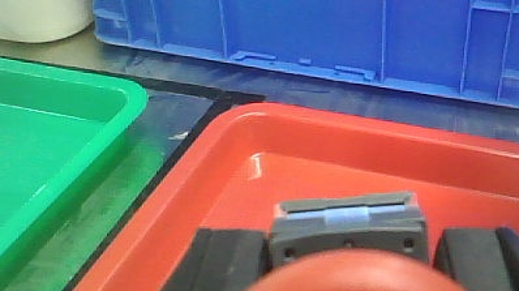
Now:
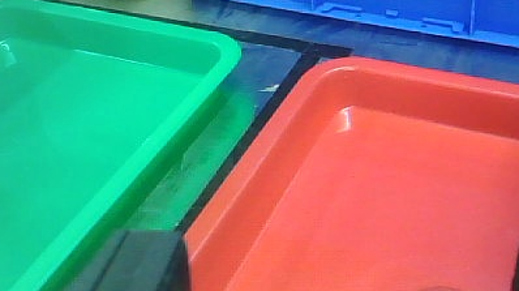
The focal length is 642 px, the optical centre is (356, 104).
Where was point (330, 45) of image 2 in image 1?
[243, 92]
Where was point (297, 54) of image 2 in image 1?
[209, 101]
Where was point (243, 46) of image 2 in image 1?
[151, 93]
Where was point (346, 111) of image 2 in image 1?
[256, 157]
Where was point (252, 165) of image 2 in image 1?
[154, 212]
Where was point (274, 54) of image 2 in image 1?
[185, 101]
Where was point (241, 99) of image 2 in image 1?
[149, 147]
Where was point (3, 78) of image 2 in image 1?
out of view
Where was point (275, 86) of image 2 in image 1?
[184, 134]
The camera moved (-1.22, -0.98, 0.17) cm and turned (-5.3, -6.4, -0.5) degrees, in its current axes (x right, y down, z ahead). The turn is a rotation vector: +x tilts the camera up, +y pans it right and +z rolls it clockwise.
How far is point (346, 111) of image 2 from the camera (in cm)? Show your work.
Same point in image 1: (256, 157)
Lens distortion: small
Without the rotation = (256, 157) rotated by (5.3, 6.4, 0.5) degrees = (329, 97)
Disparity in x = 329 − 346 = -17 px
Pixels from centre = 329 − 356 = -27 px
Depth = (focal length × move right − pixels from centre × move ahead) ÷ disparity = (642 × (-1.22) − (-27) × 0.17) ÷ (-17) = (-783.24 − (-4.59)) ÷ (-17) = -778.65 ÷ (-17) = 45.8 cm
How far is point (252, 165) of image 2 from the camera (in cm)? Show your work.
Same point in image 1: (154, 212)
Lens distortion: small
Without the rotation = (154, 212) rotated by (5.3, 6.4, 0.5) degrees = (232, 148)
Disparity in x = 232 − 252 = -20 px
Pixels from centre = 232 − 356 = -124 px
Depth = (focal length × move right − pixels from centre × move ahead) ÷ disparity = (642 × (-1.22) − (-124) × 0.17) ÷ (-20) = (-783.24 − (-21.08)) ÷ (-20) = -762.16 ÷ (-20) = 38.1 cm
